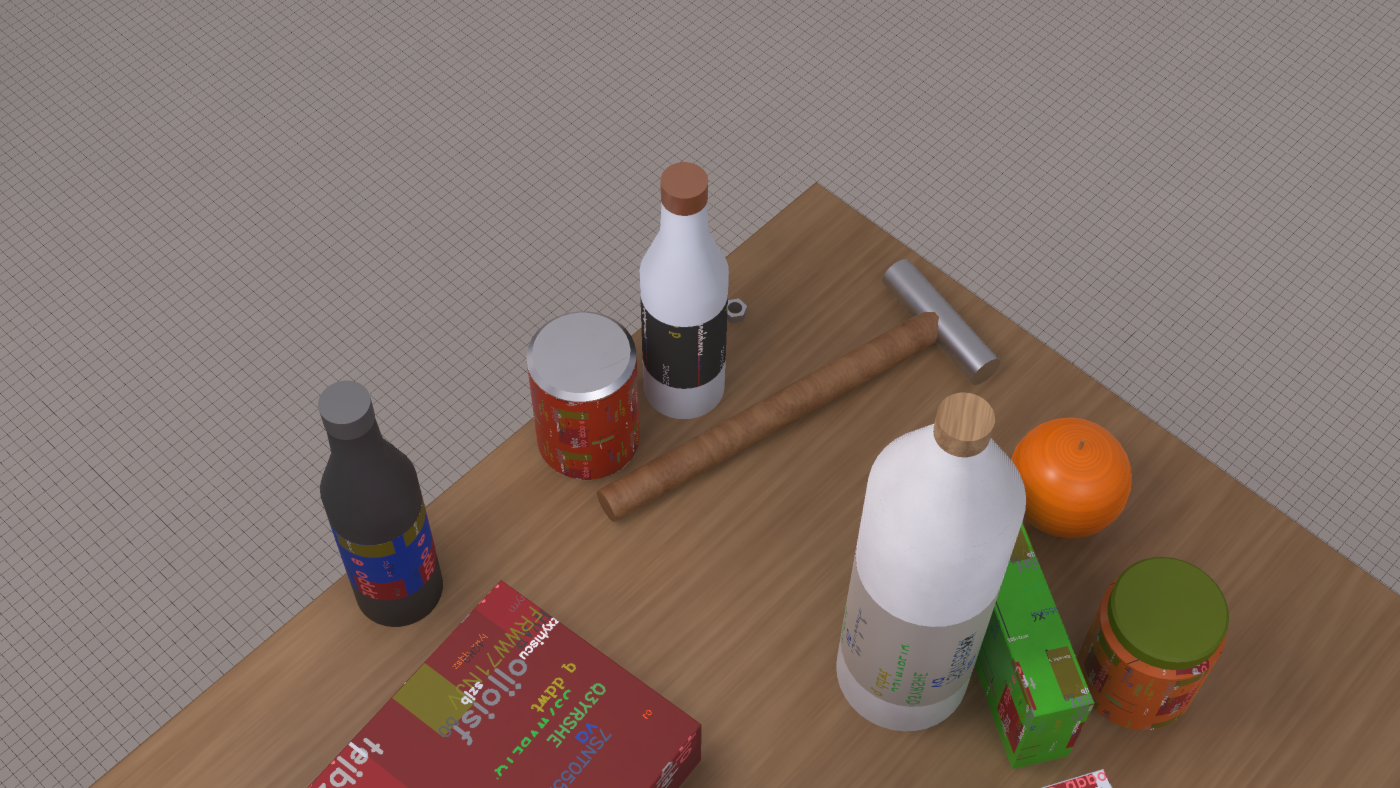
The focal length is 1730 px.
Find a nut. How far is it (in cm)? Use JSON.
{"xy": [738, 306], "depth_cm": 131.4}
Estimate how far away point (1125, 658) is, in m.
1.06
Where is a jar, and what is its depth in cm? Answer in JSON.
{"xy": [1153, 642], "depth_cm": 105.1}
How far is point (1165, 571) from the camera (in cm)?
107.8
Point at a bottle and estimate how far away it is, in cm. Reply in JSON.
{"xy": [684, 301], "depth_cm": 114.5}
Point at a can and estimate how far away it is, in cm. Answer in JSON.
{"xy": [584, 394], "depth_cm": 114.2}
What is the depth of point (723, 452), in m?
1.22
